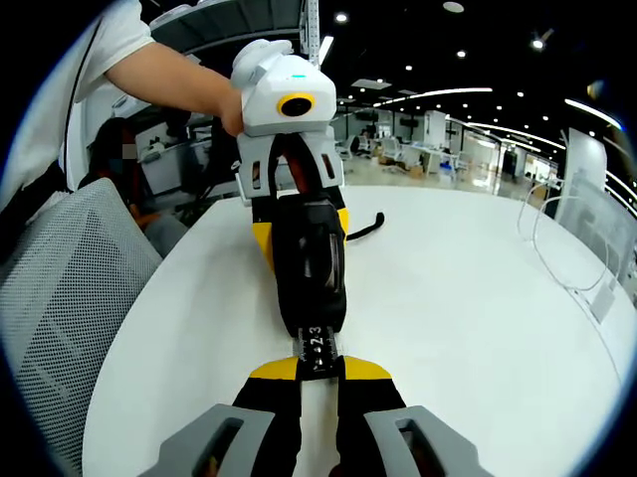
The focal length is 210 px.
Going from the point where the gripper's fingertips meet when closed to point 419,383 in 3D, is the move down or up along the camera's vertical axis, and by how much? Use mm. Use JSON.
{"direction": "down", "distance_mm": 22}

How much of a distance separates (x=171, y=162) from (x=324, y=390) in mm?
1332

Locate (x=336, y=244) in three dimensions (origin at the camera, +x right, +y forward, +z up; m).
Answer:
(0.010, 0.130, 0.005)

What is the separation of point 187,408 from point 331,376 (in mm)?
99

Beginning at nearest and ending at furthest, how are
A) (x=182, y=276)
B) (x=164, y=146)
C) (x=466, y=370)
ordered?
(x=466, y=370) < (x=182, y=276) < (x=164, y=146)

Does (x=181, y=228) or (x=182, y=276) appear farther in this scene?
(x=181, y=228)

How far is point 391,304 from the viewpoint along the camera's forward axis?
170 mm

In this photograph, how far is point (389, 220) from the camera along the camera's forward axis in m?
0.32

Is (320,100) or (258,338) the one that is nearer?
(320,100)

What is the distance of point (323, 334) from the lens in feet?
0.43

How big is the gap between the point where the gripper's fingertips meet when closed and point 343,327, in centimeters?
3.1

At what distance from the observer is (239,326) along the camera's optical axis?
15.3 centimetres

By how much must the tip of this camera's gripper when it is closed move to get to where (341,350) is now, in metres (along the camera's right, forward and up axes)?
(0.010, 0.010, -0.006)

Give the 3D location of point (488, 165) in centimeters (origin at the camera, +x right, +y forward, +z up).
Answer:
(394.3, 350.3, 208.2)

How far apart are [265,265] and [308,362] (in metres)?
0.14

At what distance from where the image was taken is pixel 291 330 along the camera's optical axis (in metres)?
0.14

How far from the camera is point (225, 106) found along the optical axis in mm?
163

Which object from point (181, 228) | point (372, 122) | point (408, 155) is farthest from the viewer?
point (372, 122)

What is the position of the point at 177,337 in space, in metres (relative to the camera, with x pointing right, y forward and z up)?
(-0.120, 0.136, -0.071)

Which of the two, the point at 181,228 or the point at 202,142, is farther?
the point at 202,142

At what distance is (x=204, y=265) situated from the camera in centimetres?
22.7

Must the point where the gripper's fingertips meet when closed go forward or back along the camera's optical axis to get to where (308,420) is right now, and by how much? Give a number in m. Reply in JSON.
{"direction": "back", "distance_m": 0.033}

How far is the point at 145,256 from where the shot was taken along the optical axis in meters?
0.22

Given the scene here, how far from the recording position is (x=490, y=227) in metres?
0.30

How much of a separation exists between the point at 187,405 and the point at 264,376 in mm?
76

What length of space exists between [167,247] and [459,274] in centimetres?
85.9

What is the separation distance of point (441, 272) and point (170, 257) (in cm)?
34.6
